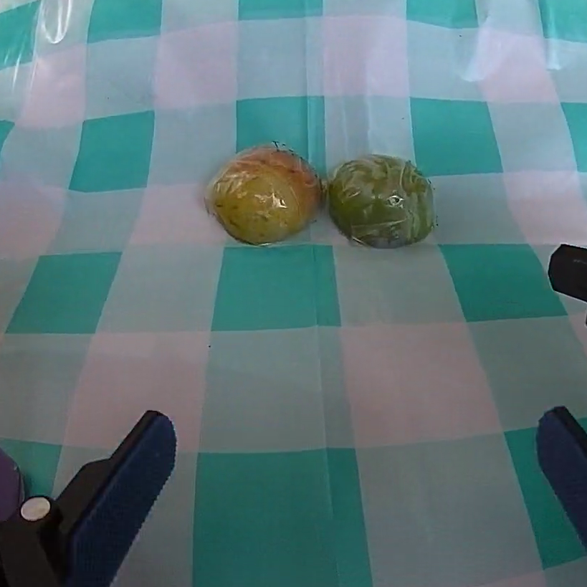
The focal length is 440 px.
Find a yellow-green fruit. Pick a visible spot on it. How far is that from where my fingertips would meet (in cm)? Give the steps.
Where the fingertips would meet: pixel (356, 406), depth ~ 13.1 cm
Yellow-green fruit: pixel (265, 196), depth ~ 21.7 cm
Ahead = object depth - fingertip depth = 21.7 - 13.1 = 8.6 cm
Right of the fingertips ~ -4.6 cm
Down from the fingertips ~ -8.3 cm
Straight-line distance = sqrt(ahead**2 + right**2 + down**2) = sqrt(8.6**2 + (-4.6)**2 + (-8.3)**2) = 12.8 cm
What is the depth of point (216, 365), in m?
0.172
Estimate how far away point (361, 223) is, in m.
0.226
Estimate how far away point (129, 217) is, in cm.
23.6
